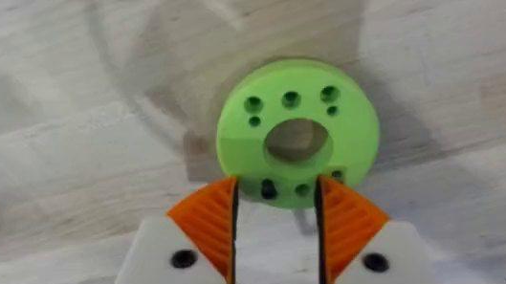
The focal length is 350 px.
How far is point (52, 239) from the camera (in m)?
0.252
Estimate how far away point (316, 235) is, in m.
0.252
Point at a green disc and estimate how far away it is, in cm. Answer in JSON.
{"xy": [296, 89], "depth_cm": 17.1}
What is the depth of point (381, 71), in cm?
18.7
